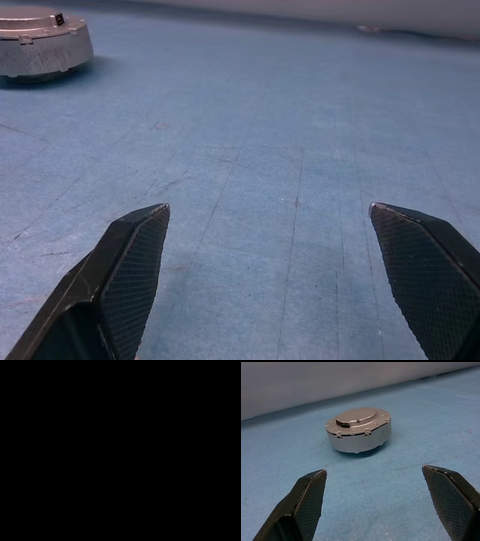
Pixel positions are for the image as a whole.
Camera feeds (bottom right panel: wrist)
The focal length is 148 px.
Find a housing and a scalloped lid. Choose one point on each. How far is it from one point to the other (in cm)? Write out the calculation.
Housing: at (360, 438), depth ≈ 18.5 cm
Scalloped lid: at (358, 418), depth ≈ 19.5 cm
Offset in the image plane ≈ 2.9 cm
Depth offset = 19.5 − 18.5 = 1.0 cm
Straight-line distance = √(offset in the image plane² + depth offset²) = √(2.9² + 1.0²) = 3.1 cm
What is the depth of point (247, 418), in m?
0.454
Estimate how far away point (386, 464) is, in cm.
18.7
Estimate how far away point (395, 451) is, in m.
0.205
